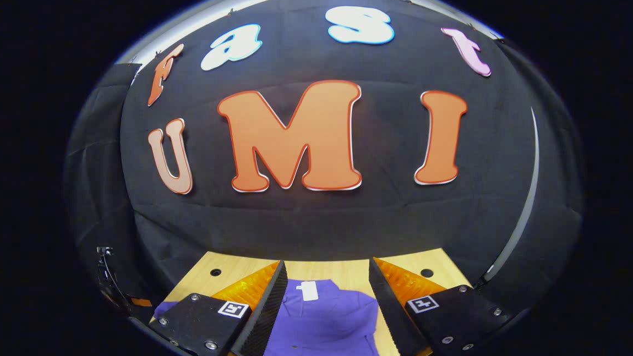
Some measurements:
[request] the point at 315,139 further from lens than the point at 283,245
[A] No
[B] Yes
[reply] [A] No
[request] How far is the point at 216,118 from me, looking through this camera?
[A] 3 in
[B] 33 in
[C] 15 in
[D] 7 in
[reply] [C] 15 in
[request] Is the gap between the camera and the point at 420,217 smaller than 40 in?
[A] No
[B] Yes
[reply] [B] Yes
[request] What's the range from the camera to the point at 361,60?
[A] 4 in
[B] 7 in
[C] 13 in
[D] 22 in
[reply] [C] 13 in
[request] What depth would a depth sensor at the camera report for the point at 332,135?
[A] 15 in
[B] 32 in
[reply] [A] 15 in
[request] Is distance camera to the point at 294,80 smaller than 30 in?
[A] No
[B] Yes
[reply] [B] Yes
